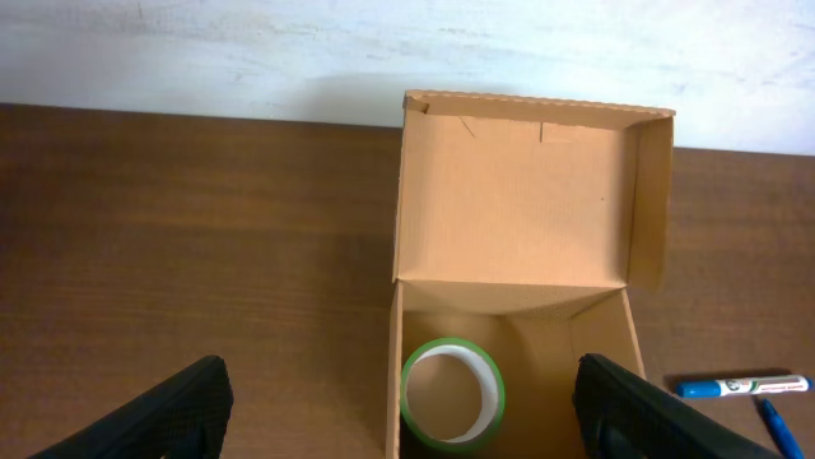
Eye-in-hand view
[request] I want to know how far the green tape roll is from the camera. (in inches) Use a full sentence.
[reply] The distance from the camera to the green tape roll is 14.4 in.
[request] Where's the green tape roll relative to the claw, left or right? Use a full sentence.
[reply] From the hand's current position, the green tape roll is to the right.
